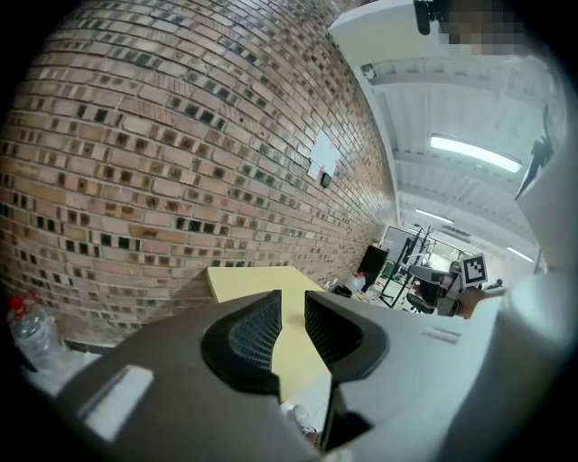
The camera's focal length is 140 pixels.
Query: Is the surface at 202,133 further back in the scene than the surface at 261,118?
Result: Nope
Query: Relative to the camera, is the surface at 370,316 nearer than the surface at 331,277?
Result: Yep
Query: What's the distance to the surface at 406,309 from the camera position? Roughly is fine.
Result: 218 centimeters
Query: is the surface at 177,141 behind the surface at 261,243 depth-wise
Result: Nope
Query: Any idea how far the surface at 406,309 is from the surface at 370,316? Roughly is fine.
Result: 375 centimeters
